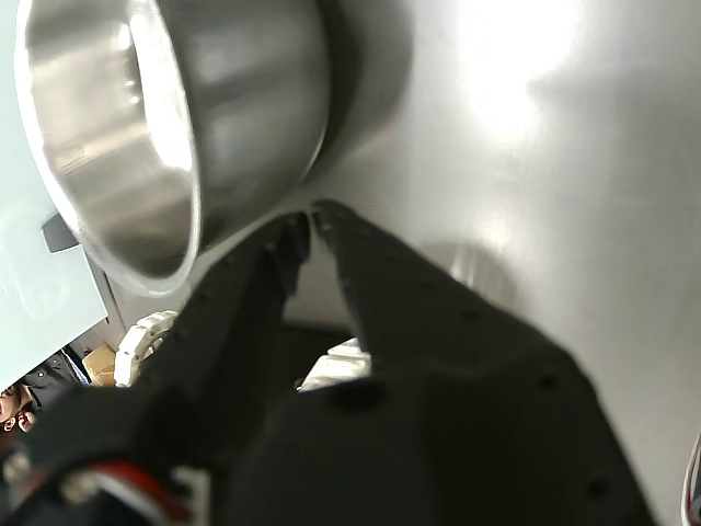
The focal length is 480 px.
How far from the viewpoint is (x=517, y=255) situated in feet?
0.681

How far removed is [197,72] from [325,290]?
0.186 metres

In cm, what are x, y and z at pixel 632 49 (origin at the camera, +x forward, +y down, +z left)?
(12.8, -8.0, -10.8)

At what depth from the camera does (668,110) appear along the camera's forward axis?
130 mm

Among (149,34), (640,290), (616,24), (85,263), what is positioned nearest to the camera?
(616,24)

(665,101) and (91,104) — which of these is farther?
(91,104)

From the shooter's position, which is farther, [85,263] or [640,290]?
[85,263]

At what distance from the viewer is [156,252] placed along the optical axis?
0.262 m

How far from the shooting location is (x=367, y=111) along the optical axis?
0.713 ft

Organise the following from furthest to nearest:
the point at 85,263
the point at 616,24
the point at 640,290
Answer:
the point at 85,263, the point at 640,290, the point at 616,24

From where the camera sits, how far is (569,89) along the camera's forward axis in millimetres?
154

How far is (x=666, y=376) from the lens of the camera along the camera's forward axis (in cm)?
17.9

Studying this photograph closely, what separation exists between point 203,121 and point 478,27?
11.3 cm

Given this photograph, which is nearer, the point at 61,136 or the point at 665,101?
the point at 665,101

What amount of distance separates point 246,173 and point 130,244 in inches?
5.12

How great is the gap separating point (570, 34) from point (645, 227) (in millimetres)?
83

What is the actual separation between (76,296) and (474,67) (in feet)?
1.872

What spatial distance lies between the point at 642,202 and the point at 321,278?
0.200m

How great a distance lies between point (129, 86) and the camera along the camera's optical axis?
29.7cm

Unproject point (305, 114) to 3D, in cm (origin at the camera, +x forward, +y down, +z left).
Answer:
(19.6, -6.5, 1.5)

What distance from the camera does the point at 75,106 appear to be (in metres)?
0.275

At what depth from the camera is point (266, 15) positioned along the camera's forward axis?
0.528 ft

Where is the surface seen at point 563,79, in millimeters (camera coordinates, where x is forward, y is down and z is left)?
(153, -72, -87)
